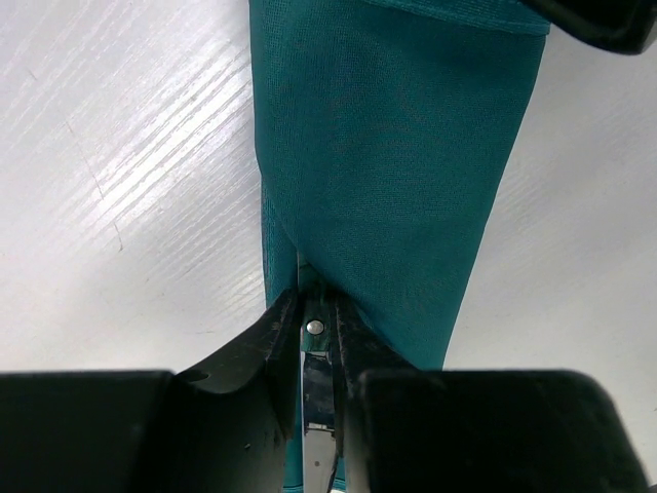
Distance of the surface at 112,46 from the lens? 0.125 metres.
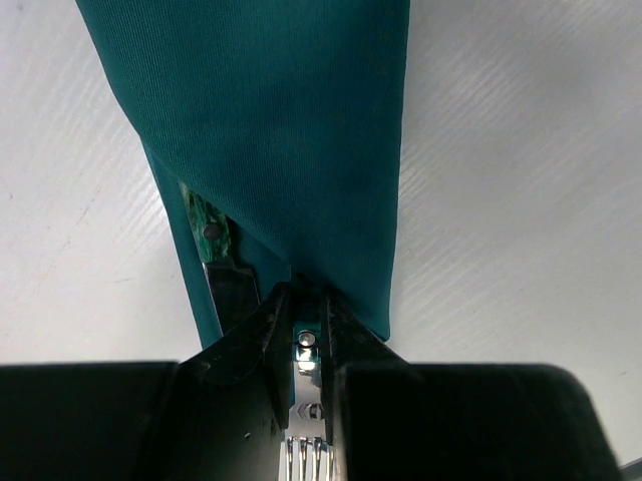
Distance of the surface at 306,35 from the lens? 0.105 metres.
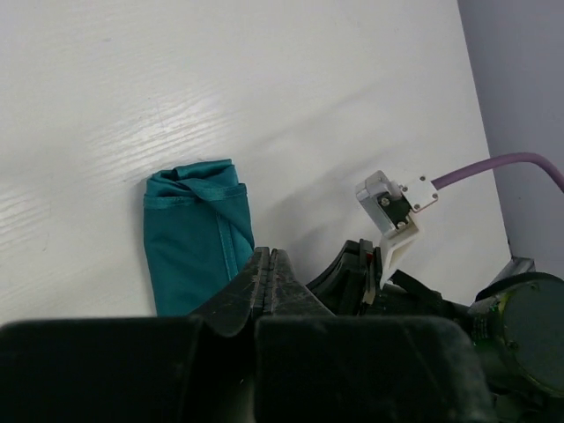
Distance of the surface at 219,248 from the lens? 0.272 metres.
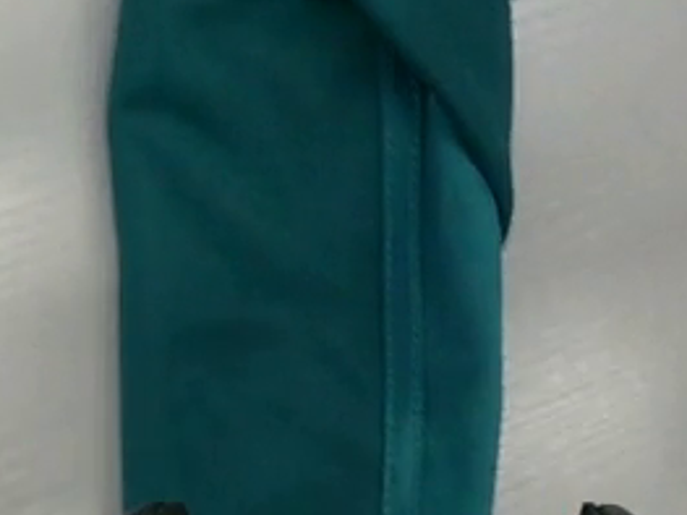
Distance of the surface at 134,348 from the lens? 0.225 metres.
